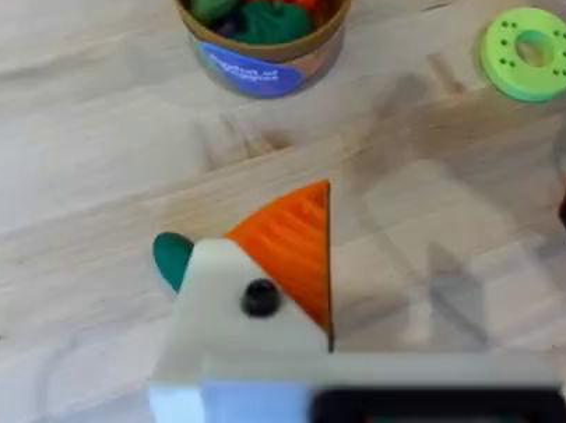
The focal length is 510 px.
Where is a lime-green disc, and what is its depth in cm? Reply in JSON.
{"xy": [528, 55], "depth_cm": 47.0}
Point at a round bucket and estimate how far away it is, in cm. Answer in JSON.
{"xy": [267, 71], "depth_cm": 37.9}
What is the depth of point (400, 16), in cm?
47.5
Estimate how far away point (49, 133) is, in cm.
41.5
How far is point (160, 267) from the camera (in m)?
0.372
